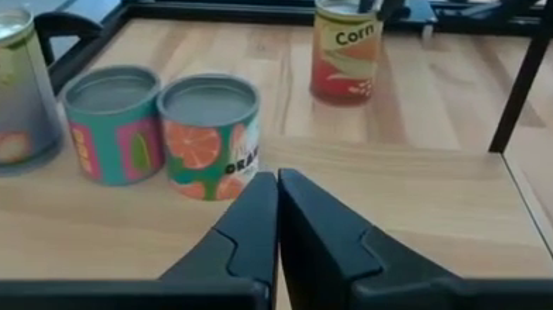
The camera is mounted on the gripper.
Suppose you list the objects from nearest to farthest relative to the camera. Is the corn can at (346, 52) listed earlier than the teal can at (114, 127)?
no
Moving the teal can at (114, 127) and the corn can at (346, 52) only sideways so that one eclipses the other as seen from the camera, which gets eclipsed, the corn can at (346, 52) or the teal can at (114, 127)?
the corn can
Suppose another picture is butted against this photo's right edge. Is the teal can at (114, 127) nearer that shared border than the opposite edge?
no
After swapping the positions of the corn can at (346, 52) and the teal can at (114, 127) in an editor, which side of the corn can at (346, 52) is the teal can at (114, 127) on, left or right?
right
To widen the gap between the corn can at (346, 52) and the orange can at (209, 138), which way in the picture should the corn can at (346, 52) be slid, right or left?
right
